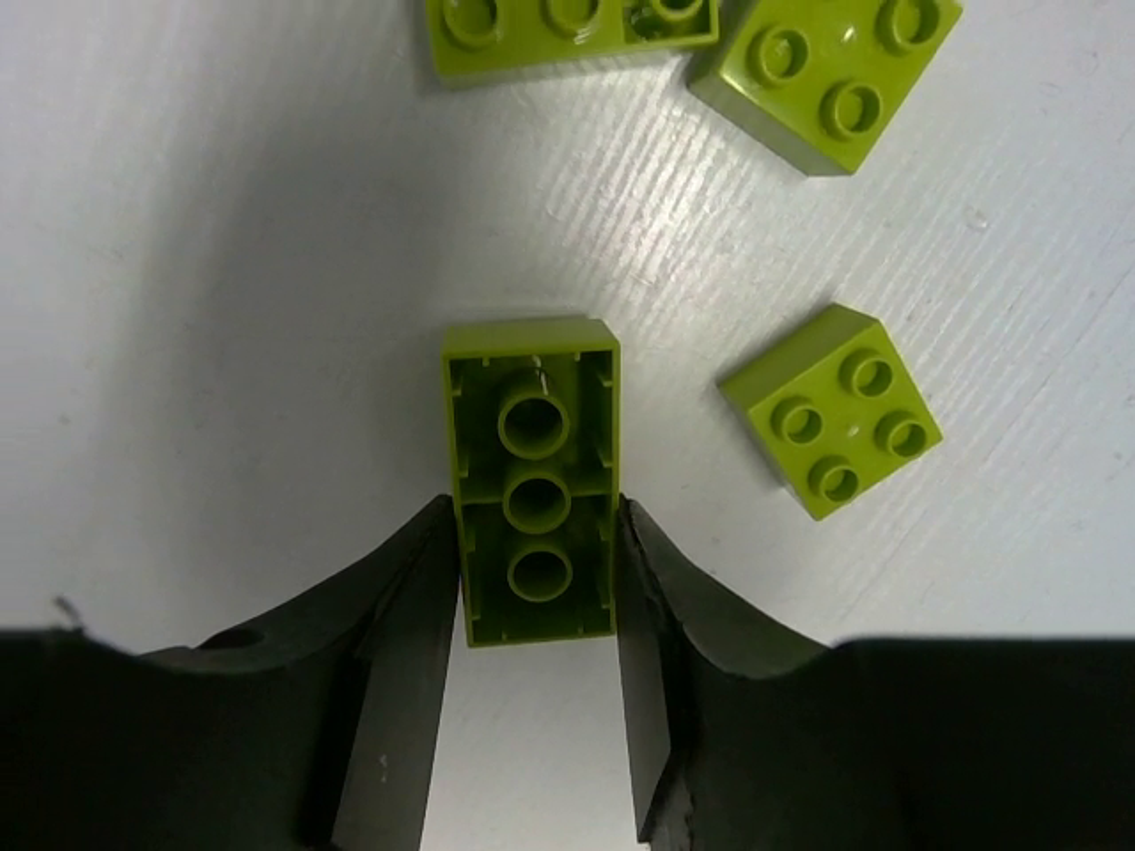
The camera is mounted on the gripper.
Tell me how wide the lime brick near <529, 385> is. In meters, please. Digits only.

0.031

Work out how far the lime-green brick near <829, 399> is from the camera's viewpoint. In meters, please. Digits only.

0.139

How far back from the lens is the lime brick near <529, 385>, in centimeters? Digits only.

12.6

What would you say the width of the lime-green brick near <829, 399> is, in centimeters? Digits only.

3.2

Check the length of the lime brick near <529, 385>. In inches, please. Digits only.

2.6

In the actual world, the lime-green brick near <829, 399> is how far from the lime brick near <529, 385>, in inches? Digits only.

2.4

